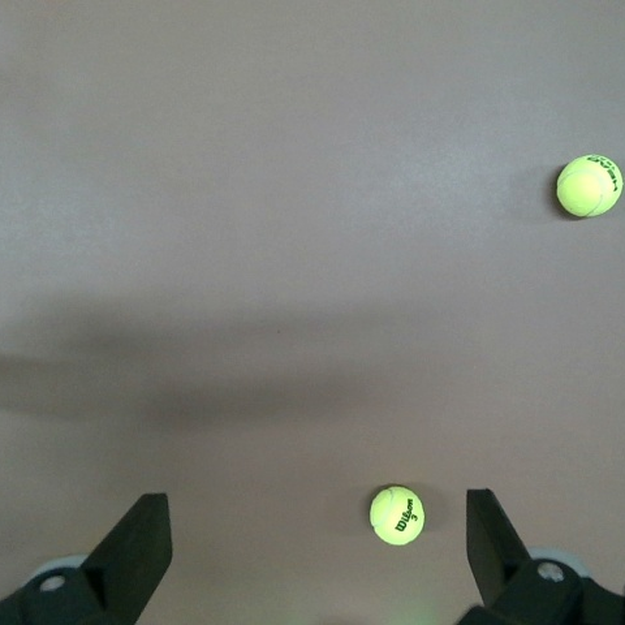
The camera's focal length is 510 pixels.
The width of the tennis ball at (x=396, y=513) is 2.6in.
From the lens, the tennis ball at (x=396, y=513) is about 24.3in away.
